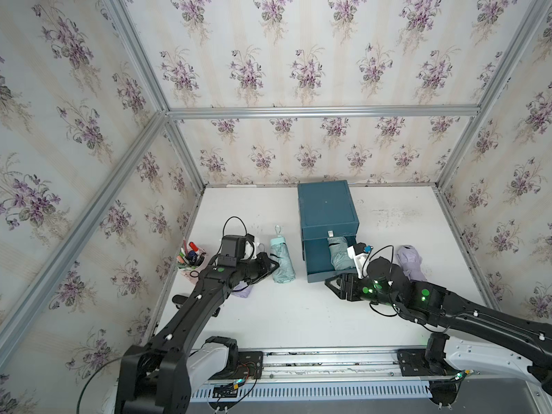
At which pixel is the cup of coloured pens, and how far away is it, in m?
(189, 253), 0.877 m
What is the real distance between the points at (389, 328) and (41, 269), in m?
0.907
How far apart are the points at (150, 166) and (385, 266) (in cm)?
86.6
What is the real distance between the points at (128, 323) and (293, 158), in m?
0.851
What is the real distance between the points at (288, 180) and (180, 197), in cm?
48.9
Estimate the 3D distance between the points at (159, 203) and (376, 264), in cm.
83.1
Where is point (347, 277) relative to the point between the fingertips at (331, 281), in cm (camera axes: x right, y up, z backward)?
3.6, 3.3, 7.7
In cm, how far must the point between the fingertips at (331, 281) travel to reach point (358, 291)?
10.8
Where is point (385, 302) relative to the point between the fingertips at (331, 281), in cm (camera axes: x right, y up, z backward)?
11.4, -1.1, 13.3
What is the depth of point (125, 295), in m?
0.774
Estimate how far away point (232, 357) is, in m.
0.660
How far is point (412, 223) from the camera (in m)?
1.101
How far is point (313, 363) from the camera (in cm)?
76.1
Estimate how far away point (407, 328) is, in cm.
82.1
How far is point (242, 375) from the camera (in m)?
0.717
